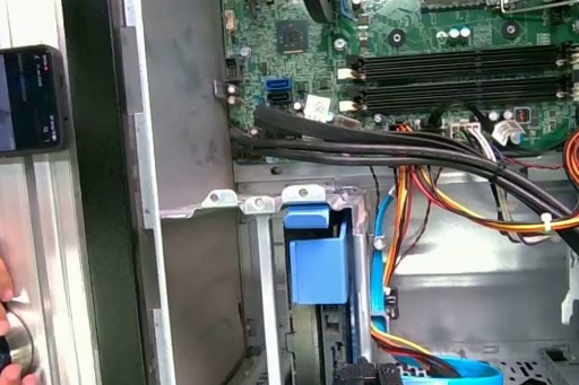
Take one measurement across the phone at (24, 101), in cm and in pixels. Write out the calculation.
Actual size ≈ 8.0 cm
Endpoints: (24, 47), (24, 154)
Size in pixels = 154 − 47 = 107 px
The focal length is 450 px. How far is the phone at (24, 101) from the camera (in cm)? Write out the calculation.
Distance = focal length × actual size ÷ size in pixels = 450 × 8.0 ÷ 107 = 33.6 cm
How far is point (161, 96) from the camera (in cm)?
22.9
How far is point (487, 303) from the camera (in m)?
0.330
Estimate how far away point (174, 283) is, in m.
0.229
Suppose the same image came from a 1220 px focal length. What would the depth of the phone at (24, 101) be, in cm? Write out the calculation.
Distance = focal length × actual size ÷ size in pixels = 1220 × 8.0 ÷ 107 = 91.2 cm
